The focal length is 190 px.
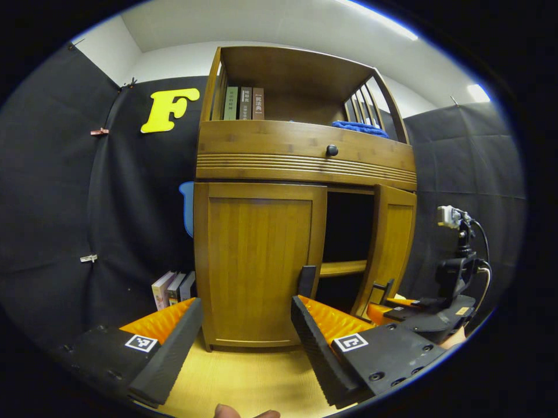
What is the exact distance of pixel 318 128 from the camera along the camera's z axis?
39.1 centimetres

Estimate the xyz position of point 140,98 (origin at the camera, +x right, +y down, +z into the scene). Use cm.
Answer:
(-72.8, -72.2, 64.1)

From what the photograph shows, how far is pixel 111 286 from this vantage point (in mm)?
608

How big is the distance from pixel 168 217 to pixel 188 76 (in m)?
0.933

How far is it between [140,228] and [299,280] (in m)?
0.772

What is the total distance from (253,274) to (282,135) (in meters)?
0.356

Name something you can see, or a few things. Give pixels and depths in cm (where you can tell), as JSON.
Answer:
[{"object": "wooden double-door shoe cabinet", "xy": [282, 157], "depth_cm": 38.0}, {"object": "round dark knob", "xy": [332, 150], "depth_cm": 36.8}, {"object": "blue cloth", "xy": [359, 128], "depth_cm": 47.8}, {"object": "pale floor", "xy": [247, 377]}]

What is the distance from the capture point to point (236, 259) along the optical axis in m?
0.379

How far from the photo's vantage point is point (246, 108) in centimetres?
57.8

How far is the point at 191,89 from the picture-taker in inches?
28.57

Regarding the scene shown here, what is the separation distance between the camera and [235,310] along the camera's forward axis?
0.389 meters

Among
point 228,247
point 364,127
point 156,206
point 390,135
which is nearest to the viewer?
point 228,247

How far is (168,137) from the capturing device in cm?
71.2

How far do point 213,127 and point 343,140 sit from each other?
30.3cm

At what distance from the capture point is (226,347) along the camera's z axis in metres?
0.433

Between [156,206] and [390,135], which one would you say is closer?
[156,206]

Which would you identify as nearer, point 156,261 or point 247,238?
point 247,238

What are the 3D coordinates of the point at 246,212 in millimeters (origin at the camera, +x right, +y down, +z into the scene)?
(-67, 9, 377)
